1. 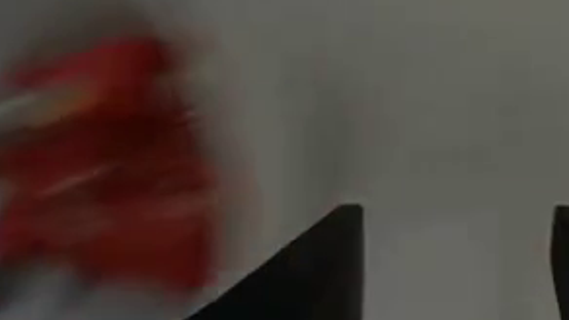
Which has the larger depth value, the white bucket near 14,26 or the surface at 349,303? white bucket near 14,26
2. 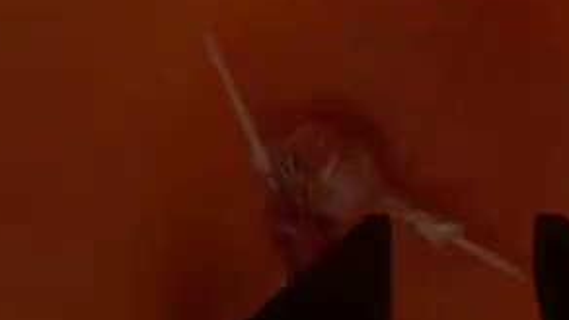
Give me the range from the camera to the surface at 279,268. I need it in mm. 213
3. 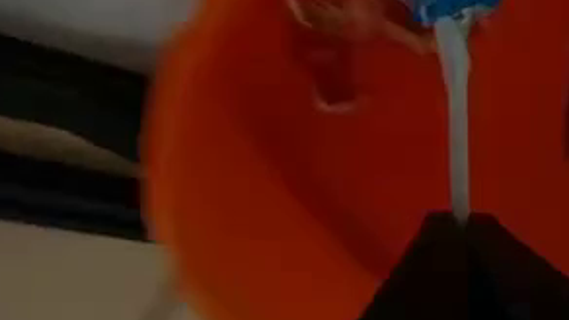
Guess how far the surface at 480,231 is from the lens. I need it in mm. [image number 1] 249
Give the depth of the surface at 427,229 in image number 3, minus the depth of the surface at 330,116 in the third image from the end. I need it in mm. -177
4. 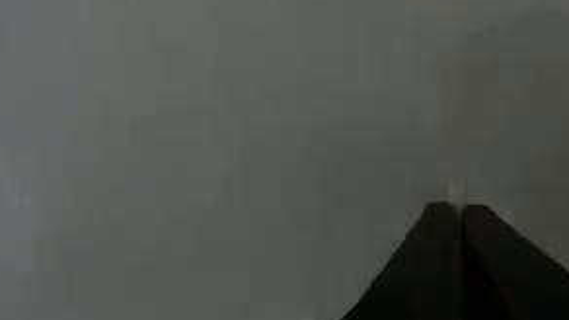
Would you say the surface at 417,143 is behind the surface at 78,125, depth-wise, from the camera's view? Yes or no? No.
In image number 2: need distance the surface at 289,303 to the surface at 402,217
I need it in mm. 130
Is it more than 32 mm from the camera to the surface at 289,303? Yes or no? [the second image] Yes.
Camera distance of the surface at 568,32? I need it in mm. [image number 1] 231
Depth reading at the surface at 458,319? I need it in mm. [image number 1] 255
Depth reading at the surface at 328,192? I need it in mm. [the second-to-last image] 265
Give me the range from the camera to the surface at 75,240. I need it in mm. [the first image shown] 248
